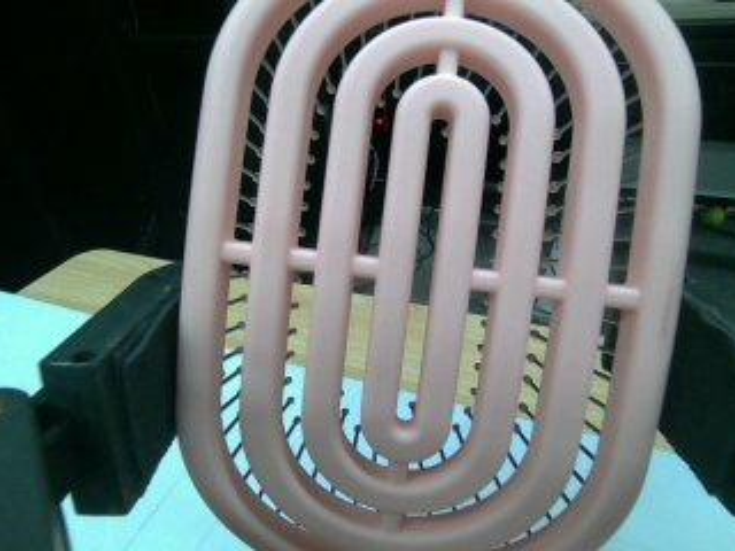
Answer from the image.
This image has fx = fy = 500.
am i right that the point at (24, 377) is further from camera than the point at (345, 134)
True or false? True.
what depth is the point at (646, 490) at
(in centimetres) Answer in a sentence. That's 21.2 cm.
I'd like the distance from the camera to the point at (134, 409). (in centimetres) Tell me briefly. Around 6.9 cm.
